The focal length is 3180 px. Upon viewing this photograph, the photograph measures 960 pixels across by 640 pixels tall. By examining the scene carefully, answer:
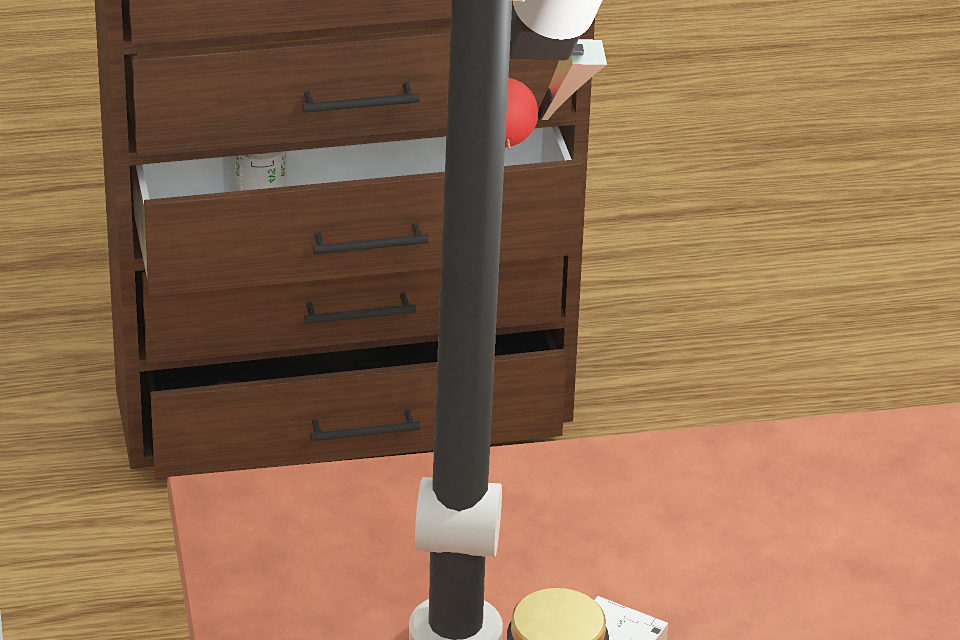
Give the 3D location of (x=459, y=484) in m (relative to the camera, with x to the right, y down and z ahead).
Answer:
(-0.017, 0.139, 2.686)

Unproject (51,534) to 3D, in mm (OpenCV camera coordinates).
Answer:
(-536, 268, 3979)

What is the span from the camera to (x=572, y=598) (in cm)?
268.9

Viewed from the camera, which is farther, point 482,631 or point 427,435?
point 427,435

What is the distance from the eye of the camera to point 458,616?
2.765m

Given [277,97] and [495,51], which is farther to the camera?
[277,97]

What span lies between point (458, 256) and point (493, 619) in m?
0.383

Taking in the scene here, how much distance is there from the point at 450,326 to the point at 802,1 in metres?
2.548

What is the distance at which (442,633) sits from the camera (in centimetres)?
278.1

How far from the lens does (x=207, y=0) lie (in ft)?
12.075

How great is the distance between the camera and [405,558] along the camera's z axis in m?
2.919

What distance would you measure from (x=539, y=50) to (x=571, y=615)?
49.5 cm

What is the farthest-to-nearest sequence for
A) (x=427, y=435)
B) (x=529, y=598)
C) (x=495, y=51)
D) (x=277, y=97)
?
1. (x=427, y=435)
2. (x=277, y=97)
3. (x=529, y=598)
4. (x=495, y=51)

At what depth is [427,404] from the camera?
405.4 cm

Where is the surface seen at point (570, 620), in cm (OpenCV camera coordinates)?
(7.6, 25.2, 266.7)

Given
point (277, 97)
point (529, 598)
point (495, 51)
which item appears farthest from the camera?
point (277, 97)

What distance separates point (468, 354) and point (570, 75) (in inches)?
12.73

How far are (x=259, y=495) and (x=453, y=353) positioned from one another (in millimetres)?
423

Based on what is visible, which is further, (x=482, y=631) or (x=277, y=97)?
(x=277, y=97)

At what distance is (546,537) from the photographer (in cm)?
294.8

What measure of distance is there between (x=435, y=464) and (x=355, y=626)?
225mm

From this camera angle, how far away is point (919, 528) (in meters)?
2.972

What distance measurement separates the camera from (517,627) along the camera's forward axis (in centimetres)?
265.8
